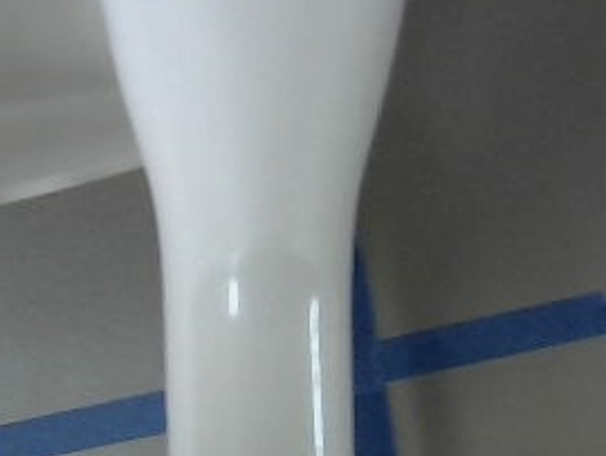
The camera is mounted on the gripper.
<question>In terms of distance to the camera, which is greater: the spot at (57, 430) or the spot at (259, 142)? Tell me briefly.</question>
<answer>The spot at (57, 430), I'd say.</answer>
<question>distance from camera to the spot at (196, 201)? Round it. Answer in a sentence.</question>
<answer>It's roughly 12 cm from the lens.</answer>
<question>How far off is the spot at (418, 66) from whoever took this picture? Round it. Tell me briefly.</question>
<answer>Estimated at 24 cm.</answer>
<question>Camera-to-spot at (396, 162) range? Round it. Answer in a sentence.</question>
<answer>The camera is 24 cm from the spot at (396, 162).</answer>
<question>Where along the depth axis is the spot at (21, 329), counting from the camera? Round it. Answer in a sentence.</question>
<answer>It's 23 cm away.</answer>
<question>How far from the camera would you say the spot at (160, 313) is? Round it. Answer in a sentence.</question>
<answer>Its depth is about 24 cm.</answer>
